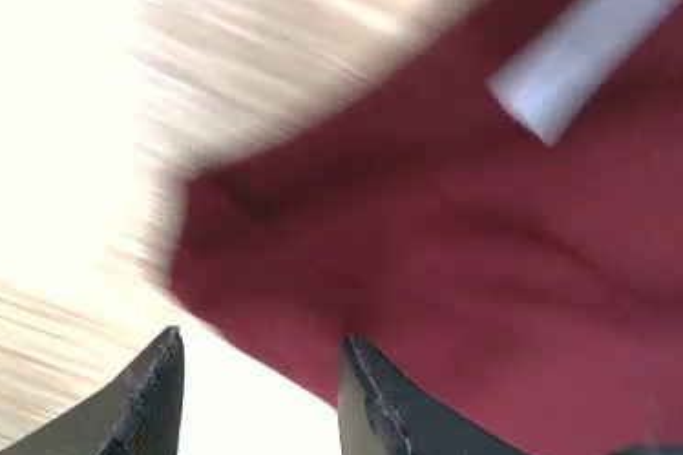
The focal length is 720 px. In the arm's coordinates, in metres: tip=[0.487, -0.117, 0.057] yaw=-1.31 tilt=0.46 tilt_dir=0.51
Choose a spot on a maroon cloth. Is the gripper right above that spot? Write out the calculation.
Maroon cloth: at (647, 278)
Where the gripper would land: (282, 282)
Gap right in the image: about 0.087 m
Gap up in the image: about 0.005 m
Image right, in the arm's axes = (cos(yaw), sin(yaw)) = (cos(-1.31), sin(-1.31)) = (0.258, -0.966)
Image up, in the arm's axes = (-sin(yaw), cos(yaw)) = (0.966, 0.258)
Move = gap right * image right + gap up * image up = 0.087 * (0.258, -0.966) + 0.005 * (0.966, 0.258) = (0.027, -0.083) m
Goal = tip + move = (0.487, -0.117) + (0.027, -0.083) = (0.514, -0.200) m
Distance to move = sqrt(0.027^2 + (-0.083)^2) = 0.087 m
Lined up (within 0.02 m)? 0.087 >= 0.02, so no
